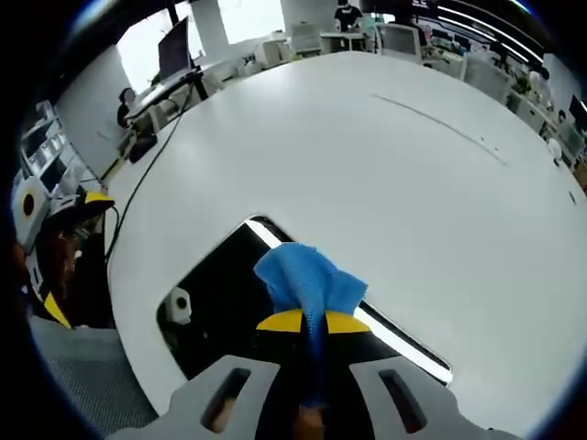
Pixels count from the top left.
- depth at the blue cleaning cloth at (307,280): 11 cm
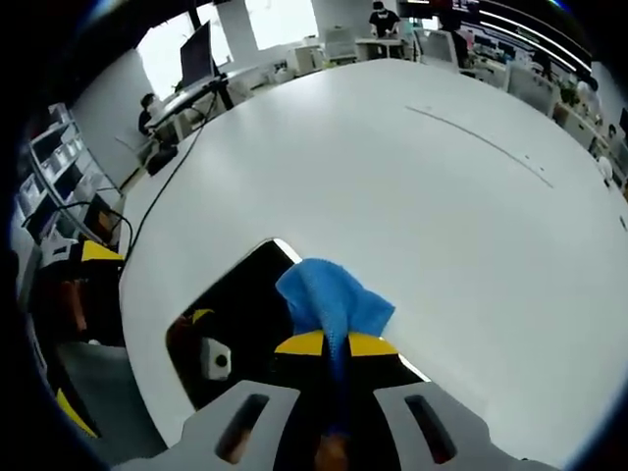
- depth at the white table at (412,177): 20 cm
